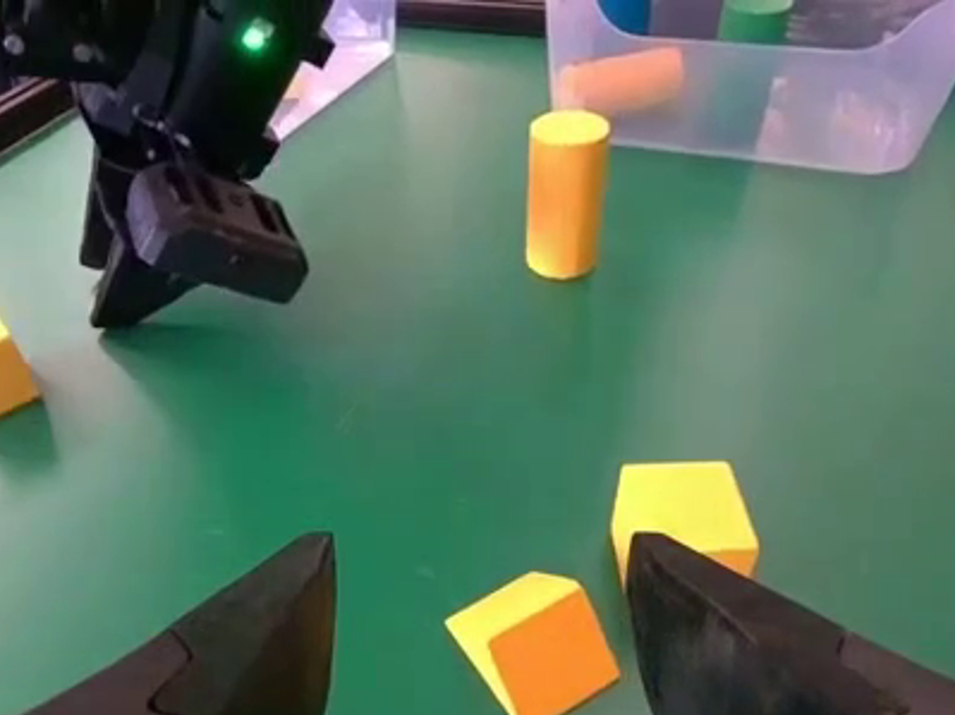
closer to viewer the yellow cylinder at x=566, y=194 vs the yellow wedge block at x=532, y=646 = yellow wedge block
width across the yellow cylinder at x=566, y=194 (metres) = 0.029
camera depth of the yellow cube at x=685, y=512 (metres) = 0.201
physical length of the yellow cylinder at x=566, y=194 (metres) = 0.066
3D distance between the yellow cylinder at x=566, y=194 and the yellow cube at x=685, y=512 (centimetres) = 15.4
